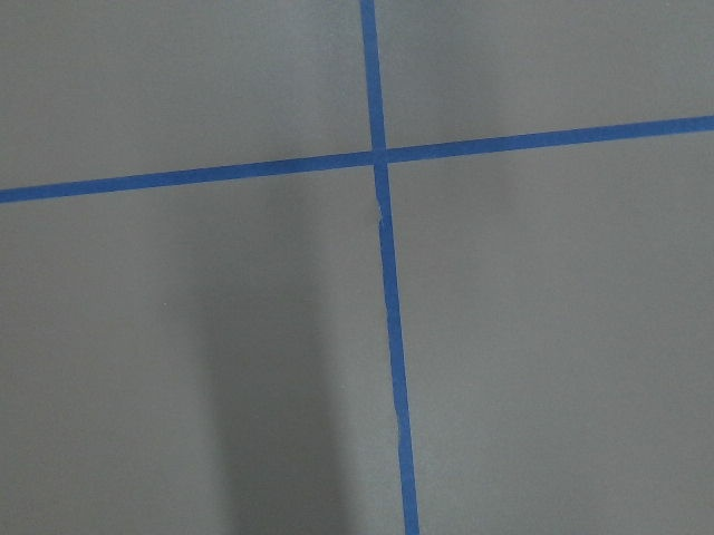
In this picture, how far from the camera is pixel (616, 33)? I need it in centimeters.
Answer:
The depth is 35 cm.
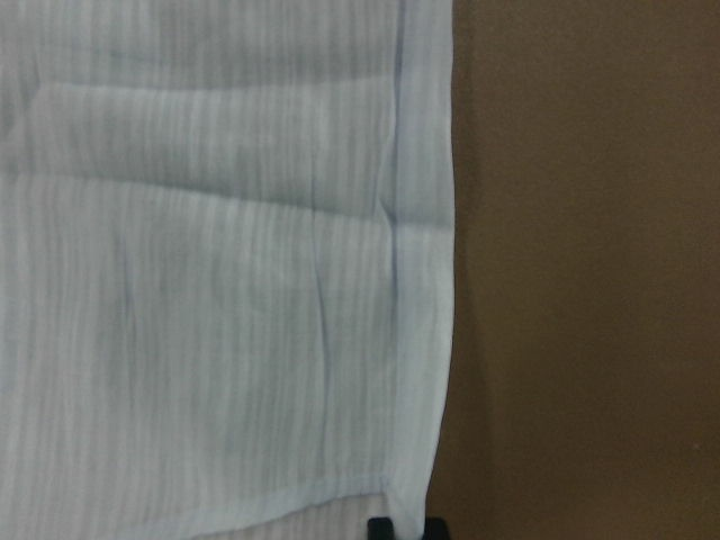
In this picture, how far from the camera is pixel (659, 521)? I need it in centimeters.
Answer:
The depth is 15 cm.
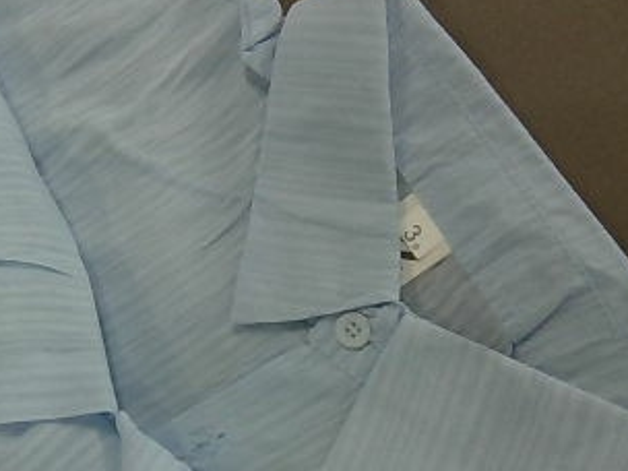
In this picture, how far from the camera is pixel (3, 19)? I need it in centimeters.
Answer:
The depth is 40 cm.
